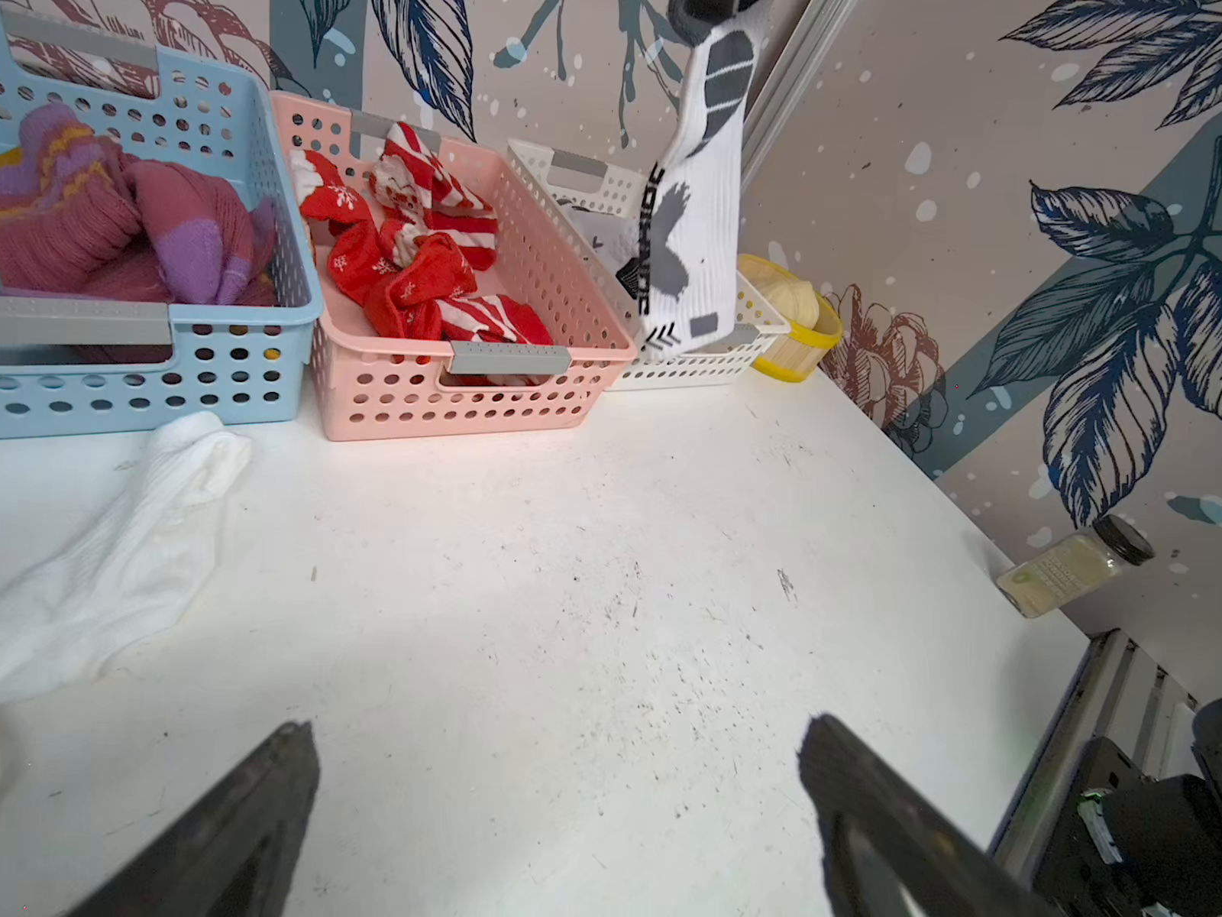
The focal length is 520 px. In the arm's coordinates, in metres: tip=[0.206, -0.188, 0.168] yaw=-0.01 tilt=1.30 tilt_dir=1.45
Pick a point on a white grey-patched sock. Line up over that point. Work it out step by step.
White grey-patched sock: pixel (695, 199)
Where the gripper would land: (394, 887)
Offset right in the picture ≈ 0.099 m
Offset up in the picture ≈ 0.325 m
Picture right, in the arm's axes = (cos(yaw), sin(yaw)) = (cos(-0.01), sin(-0.01)) = (1.000, -0.010)
Picture up, in the arm's axes = (-sin(yaw), cos(yaw)) = (0.010, 1.000)
Move = offset right × picture right + offset up × picture up = 0.099 × (1.000, -0.010) + 0.325 × (0.010, 1.000) = (0.102, 0.324) m
Goal = tip + move = (0.206, -0.188) + (0.102, 0.324) = (0.308, 0.136) m
Length of the move = √(0.102² + 0.324²) = 0.340 m
Lined up already (within 0.02 m)? 0.340 ≥ 0.02, so no
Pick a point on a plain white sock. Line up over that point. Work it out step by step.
Plain white sock: pixel (114, 564)
Where the gripper would land: (394, 887)
Offset right in the picture ≈ -0.138 m
Offset up in the picture ≈ 0.089 m
Picture right, in the arm's axes = (cos(yaw), sin(yaw)) = (cos(-0.01), sin(-0.01)) = (1.000, -0.010)
Picture up, in the arm's axes = (-sin(yaw), cos(yaw)) = (0.010, 1.000)
Move = offset right × picture right + offset up × picture up = -0.138 × (1.000, -0.010) + 0.089 × (0.010, 1.000) = (-0.137, 0.090) m
Goal = tip + move = (0.206, -0.188) + (-0.137, 0.090) = (0.069, -0.098) m
Length of the move = √((-0.137)² + 0.090²) = 0.164 m
Lined up already (within 0.02 m)? 0.164 ≥ 0.02, so no
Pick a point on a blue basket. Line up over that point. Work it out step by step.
Blue basket: pixel (59, 388)
Where the gripper would land: (394, 887)
Offset right in the picture ≈ -0.193 m
Offset up in the picture ≈ 0.154 m
Picture right, in the arm's axes = (cos(yaw), sin(yaw)) = (cos(-0.01), sin(-0.01)) = (1.000, -0.010)
Picture up, in the arm's axes = (-sin(yaw), cos(yaw)) = (0.010, 1.000)
Move = offset right × picture right + offset up × picture up = -0.193 × (1.000, -0.010) + 0.154 × (0.010, 1.000) = (-0.191, 0.156) m
Goal = tip + move = (0.206, -0.188) + (-0.191, 0.156) = (0.015, -0.032) m
Length of the move = √((-0.191)² + 0.156²) = 0.247 m
Lined up already (within 0.02 m)? 0.247 ≥ 0.02, so no
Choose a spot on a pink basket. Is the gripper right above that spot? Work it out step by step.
Pink basket: pixel (457, 406)
Where the gripper would land: (394, 887)
Offset right in the picture ≈ -0.015 m, after correcting for the viewing angle (in raw pixels, the point is right of the landing spot)
Offset up in the picture ≈ 0.226 m
Picture right, in the arm's axes = (cos(yaw), sin(yaw)) = (cos(-0.01), sin(-0.01)) = (1.000, -0.010)
Picture up, in the arm's axes = (-sin(yaw), cos(yaw)) = (0.010, 1.000)
Move = offset right × picture right + offset up × picture up = -0.015 × (1.000, -0.010) + 0.226 × (0.010, 1.000) = (-0.013, 0.226) m
Goal = tip + move = (0.206, -0.188) + (-0.013, 0.226) = (0.193, 0.038) m
Length of the move = √((-0.013)² + 0.226²) = 0.226 m
Lined up (within 0.02 m)? 0.226 ≥ 0.02, so no
